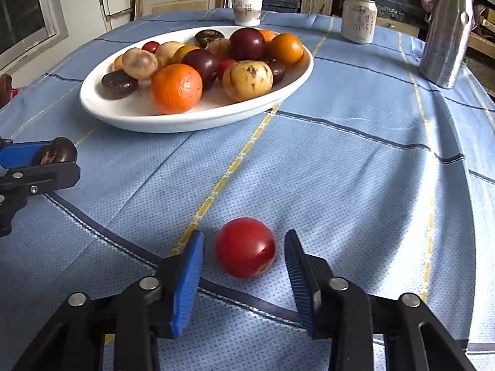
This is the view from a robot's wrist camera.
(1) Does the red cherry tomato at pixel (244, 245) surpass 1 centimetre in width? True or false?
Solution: true
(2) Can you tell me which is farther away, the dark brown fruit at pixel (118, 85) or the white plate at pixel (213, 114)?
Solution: the dark brown fruit
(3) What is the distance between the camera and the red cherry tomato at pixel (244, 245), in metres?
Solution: ~0.113 metres
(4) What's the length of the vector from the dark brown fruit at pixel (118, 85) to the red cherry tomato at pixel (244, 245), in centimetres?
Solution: ~21.3 centimetres
